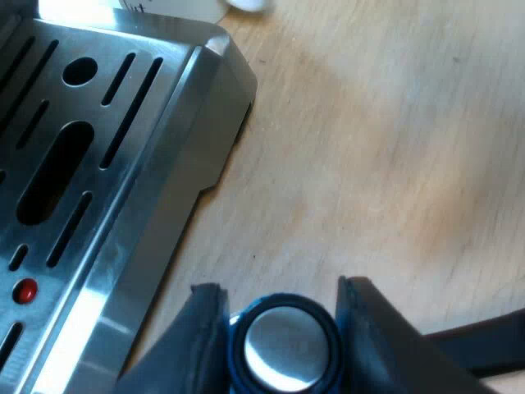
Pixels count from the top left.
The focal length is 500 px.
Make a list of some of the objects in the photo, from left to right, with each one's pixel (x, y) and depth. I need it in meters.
silver espresso machine: [114, 124]; 0.238 m
black handle: [491, 347]; 0.196 m

